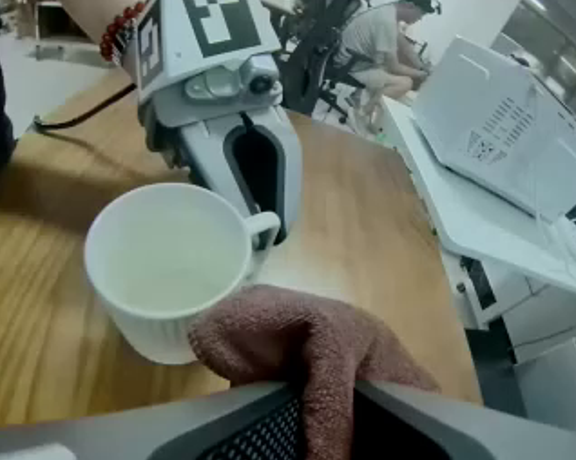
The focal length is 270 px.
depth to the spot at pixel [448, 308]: 31.1 centimetres
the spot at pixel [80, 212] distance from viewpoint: 24.4 centimetres
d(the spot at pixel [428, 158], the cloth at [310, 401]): 59.0 centimetres
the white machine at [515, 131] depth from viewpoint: 42.0 centimetres
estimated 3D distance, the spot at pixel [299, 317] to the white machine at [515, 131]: 59.6 centimetres
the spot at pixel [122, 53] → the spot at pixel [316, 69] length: 105.0 centimetres
